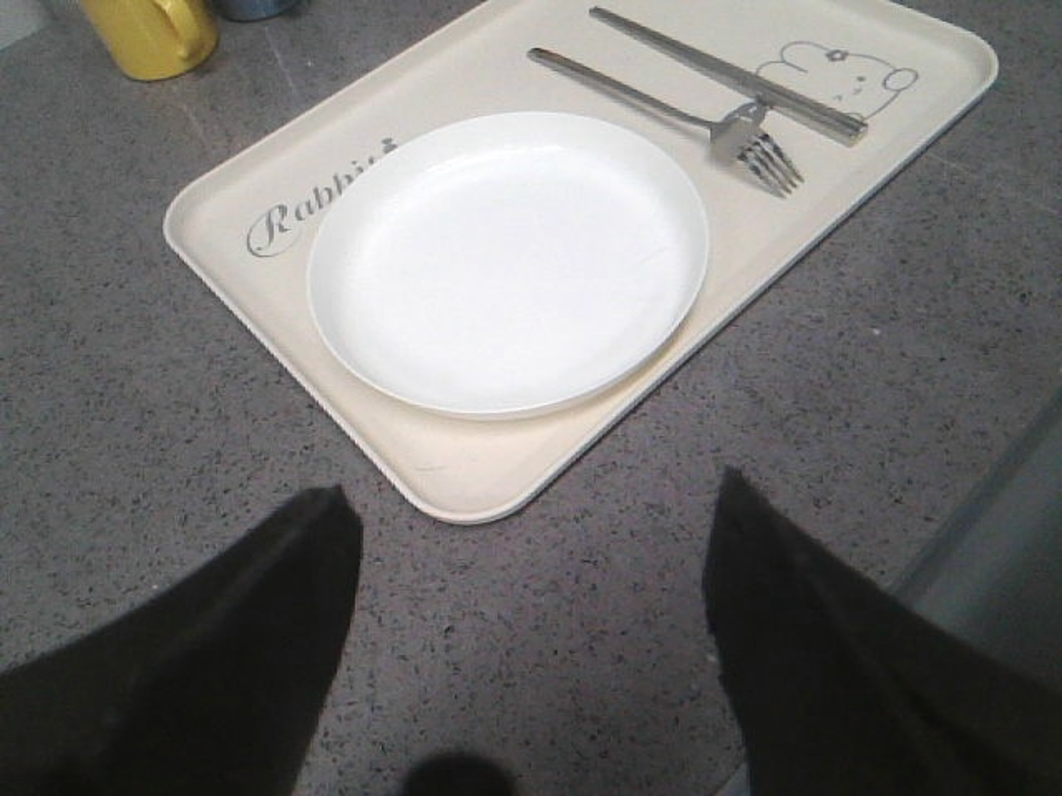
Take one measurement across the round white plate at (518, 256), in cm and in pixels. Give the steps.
Actual size ≈ 18.1 cm
Edges: (309, 266), (706, 266)
Apparent size = 706 − 309 = 397 px
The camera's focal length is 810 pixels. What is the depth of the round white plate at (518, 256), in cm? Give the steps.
Distance = focal length × actual size ÷ apparent size = 810 × 18.1 ÷ 397 = 36.9 cm
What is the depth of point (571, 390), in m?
0.336
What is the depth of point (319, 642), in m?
0.104
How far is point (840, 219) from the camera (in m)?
0.373
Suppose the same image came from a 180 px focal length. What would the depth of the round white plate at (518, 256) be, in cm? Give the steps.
Distance = focal length × actual size ÷ apparent size = 180 × 18.1 ÷ 397 = 8.2 cm
